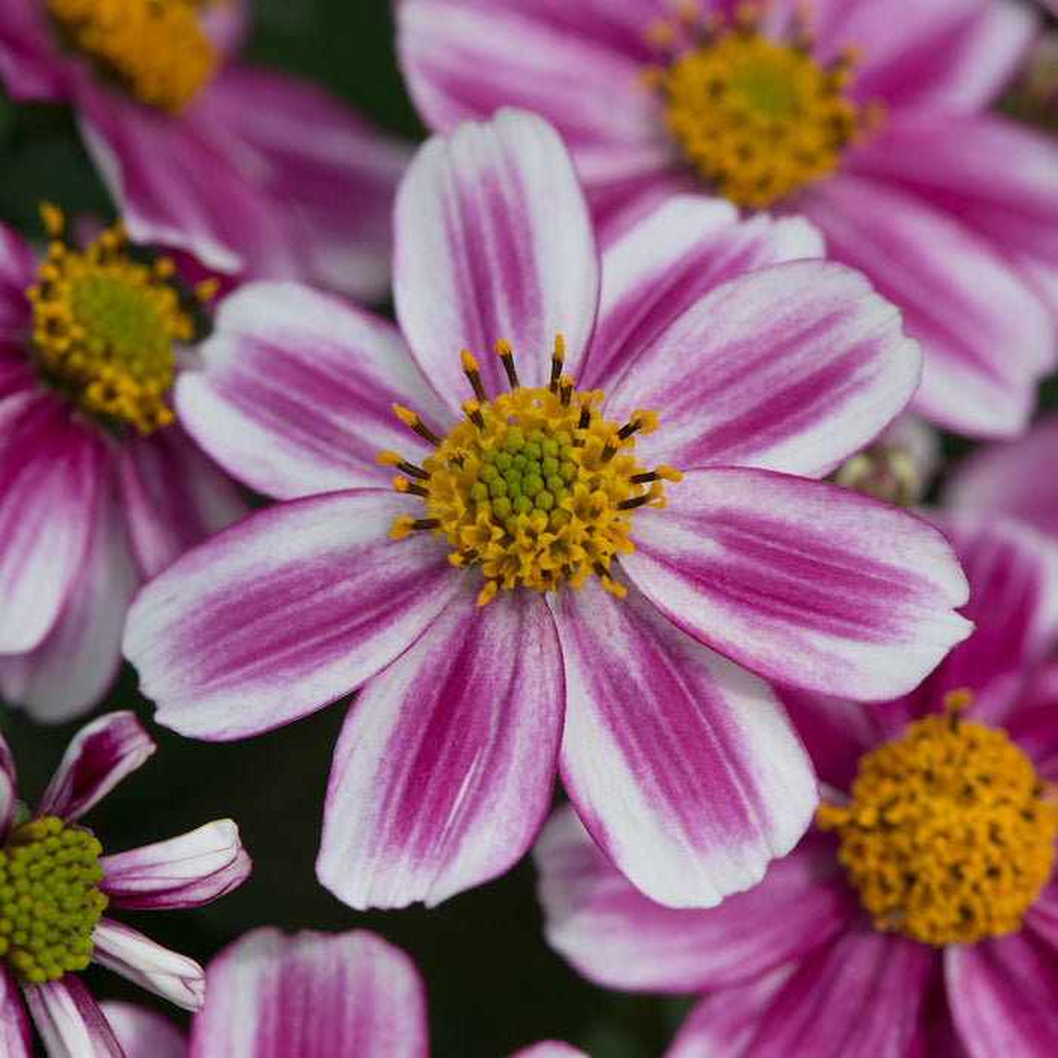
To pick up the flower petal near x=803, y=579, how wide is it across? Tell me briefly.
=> Roughly 10 mm.
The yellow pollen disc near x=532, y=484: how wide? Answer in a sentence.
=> That'd be about 15 mm.
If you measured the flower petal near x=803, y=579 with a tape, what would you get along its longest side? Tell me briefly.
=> About 17 mm, I think.
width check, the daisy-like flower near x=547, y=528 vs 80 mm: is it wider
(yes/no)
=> No.
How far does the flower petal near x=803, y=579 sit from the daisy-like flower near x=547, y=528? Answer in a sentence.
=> It's about 13 mm.
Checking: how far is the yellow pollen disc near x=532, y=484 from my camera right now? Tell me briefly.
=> About 116 mm from the camera.
